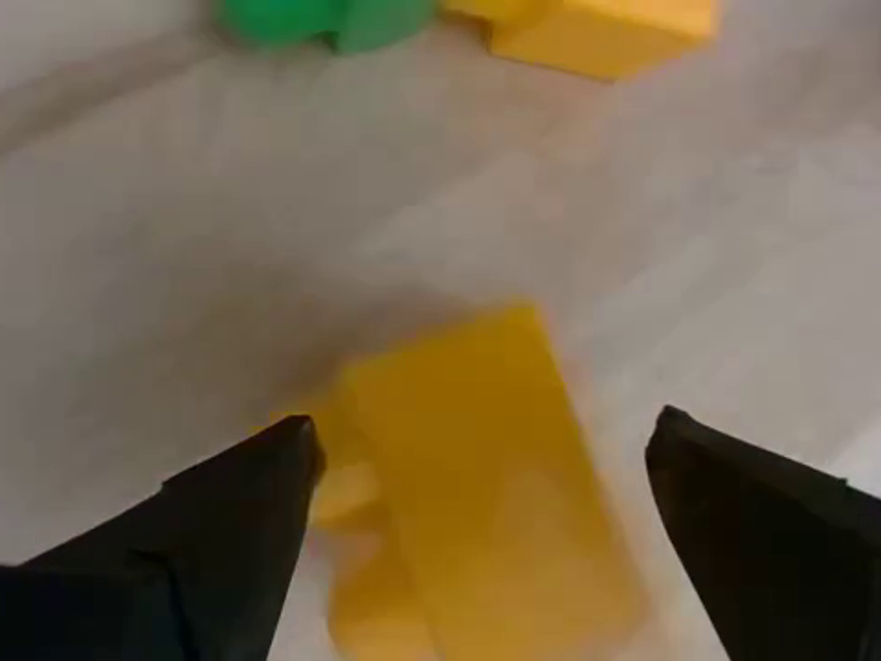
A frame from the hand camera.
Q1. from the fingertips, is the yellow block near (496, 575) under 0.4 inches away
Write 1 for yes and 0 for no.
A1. 0

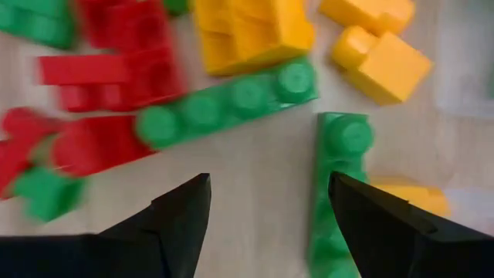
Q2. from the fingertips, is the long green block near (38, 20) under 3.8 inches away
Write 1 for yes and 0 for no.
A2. 0

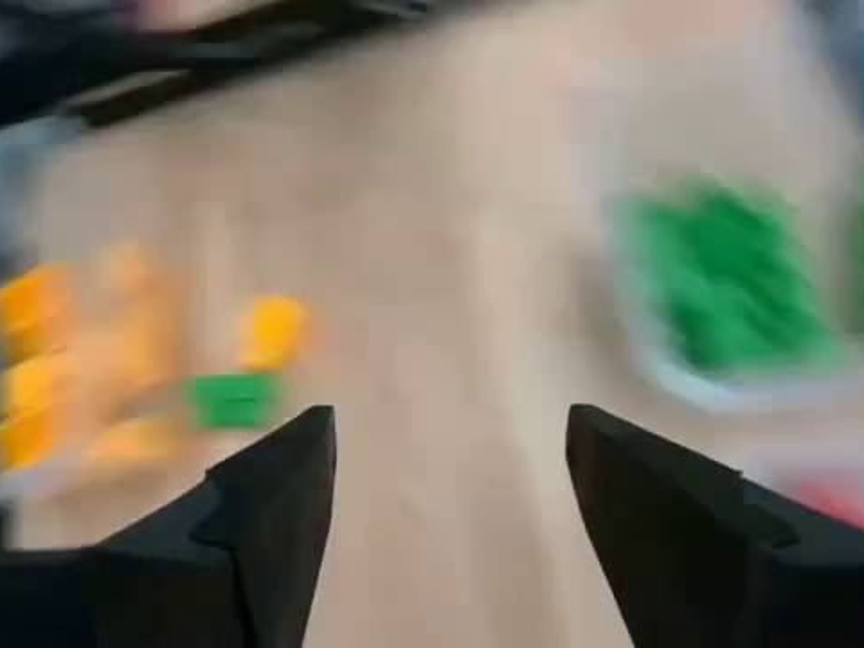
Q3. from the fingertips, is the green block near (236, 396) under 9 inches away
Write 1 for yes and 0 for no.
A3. 0

